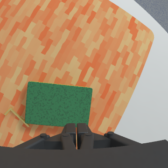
**Question:** Measure the straight-line distance from the hex key at (16, 115) to the spot at pixel (124, 125). Give it in centimeters.
**Answer:** 20.8 centimeters

**Question:** is the spot at pixel (124, 125) closer than 10 centimeters to the camera
**Answer:** no

**Question:** Measure the straight-line distance from the spot at pixel (24, 58) to the sponge at (57, 104). Give it in centimeters.
**Answer:** 9.6 centimeters

**Question:** Tell me how far into the scene the hex key at (16, 115) sits, measured from the camera. Give it in centimeters.
**Answer:** 23.5 centimeters

**Question:** Depth reading at the sponge at (57, 104)? Give it in centimeters.
**Answer:** 23.1 centimeters

**Question:** 30 centimeters: is the spot at pixel (62, 68) farther than that from the camera?
**Answer:** no

**Question:** Would the spot at pixel (45, 100) be more than 55 centimeters from the camera in this shot?
**Answer:** no

